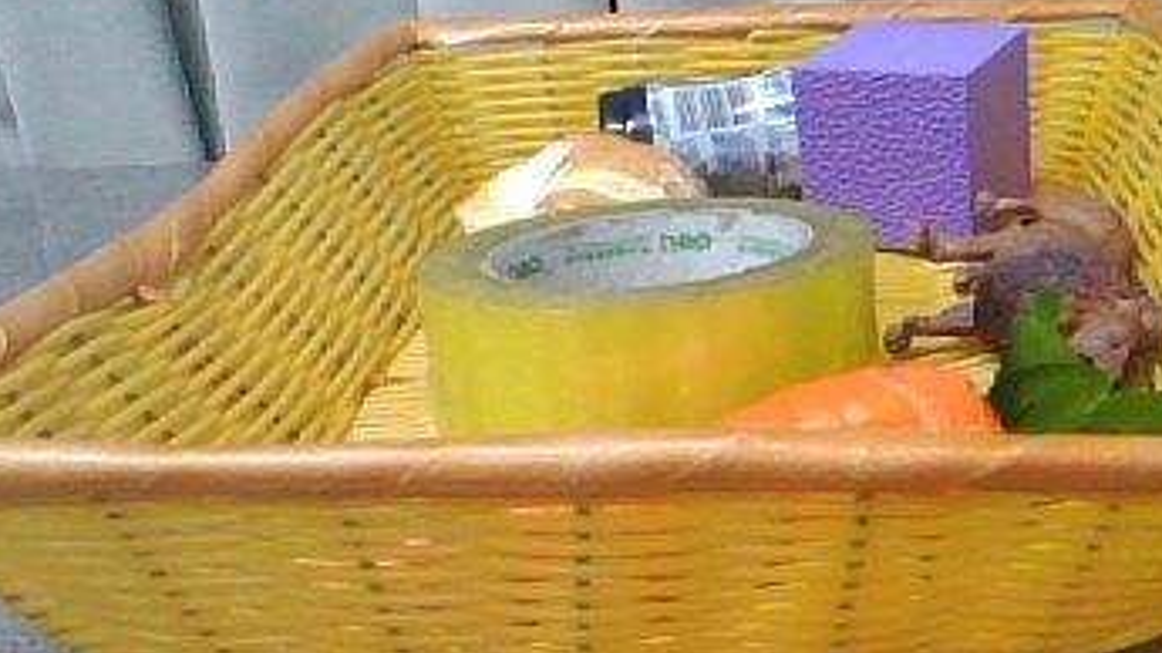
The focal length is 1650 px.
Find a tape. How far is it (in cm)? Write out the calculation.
Location: (655, 314)
Edges: (421, 329), (875, 299)
Size in pixels = √((875 − 421)² + (329 − 299)²) = 455 px
True size ≈ 10.4 cm
Depth = focal length × true size / size in pixels = 1650 × 10.4 / 455 = 37.7 cm
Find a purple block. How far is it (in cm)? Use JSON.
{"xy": [917, 126], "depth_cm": 51.6}
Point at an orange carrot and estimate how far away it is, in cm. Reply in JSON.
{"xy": [860, 402], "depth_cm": 32.8}
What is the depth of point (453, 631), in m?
0.300
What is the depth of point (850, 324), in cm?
37.7
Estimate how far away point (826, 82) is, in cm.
52.5
